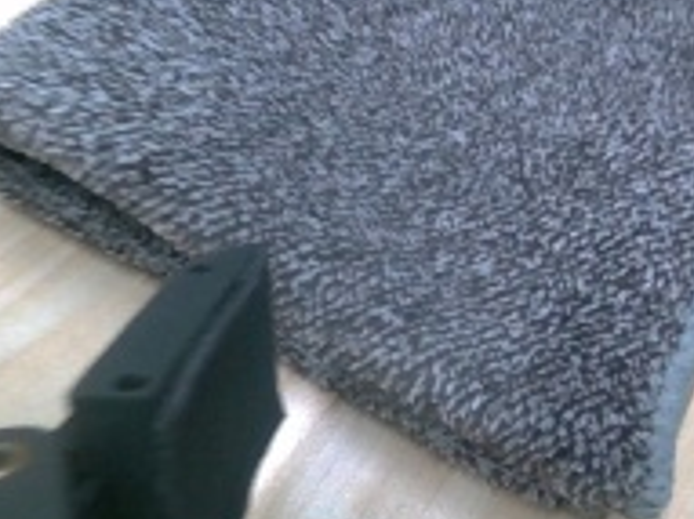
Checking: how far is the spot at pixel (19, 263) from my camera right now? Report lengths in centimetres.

14.8 centimetres

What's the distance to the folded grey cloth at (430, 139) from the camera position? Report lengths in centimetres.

14.7 centimetres

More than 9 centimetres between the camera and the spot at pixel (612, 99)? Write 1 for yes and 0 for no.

1

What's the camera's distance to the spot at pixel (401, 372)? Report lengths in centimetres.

12.1 centimetres

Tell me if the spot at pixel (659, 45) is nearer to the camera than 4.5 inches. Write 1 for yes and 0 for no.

0

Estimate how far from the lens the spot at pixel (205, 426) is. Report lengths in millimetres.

77 millimetres

